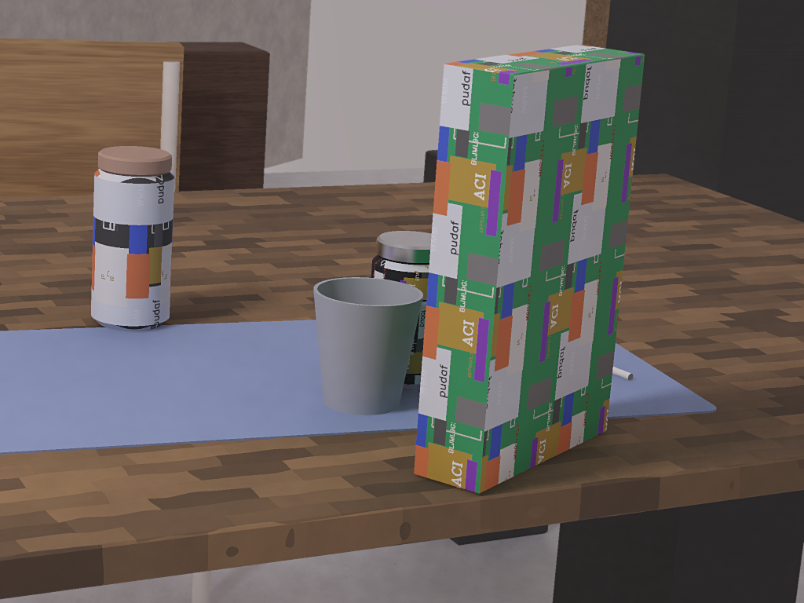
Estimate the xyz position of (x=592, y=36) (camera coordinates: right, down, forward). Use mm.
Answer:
(462, -643, 4520)

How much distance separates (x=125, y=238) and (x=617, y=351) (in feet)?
1.46

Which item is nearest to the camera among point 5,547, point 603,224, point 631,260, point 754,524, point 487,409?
point 5,547

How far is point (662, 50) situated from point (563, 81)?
136.8 centimetres

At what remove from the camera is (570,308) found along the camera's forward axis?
1.35 meters

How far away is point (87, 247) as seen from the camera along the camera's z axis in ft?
6.22

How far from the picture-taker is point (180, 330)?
1.62m

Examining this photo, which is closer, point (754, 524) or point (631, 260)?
point (631, 260)

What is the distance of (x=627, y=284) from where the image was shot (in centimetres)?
190.0

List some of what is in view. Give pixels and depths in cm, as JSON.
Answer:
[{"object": "box", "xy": [525, 259], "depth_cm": 127.6}, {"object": "cup", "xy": [364, 341], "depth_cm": 141.3}]

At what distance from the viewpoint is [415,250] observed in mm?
1474

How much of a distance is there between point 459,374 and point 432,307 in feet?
0.16

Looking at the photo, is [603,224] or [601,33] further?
[601,33]

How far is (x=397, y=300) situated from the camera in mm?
1474

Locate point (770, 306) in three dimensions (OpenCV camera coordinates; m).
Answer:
(0.366, 0.005, 1.853)

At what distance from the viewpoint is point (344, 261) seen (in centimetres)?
191.4

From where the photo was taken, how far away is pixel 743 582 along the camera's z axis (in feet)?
8.93

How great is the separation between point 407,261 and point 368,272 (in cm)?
39.9
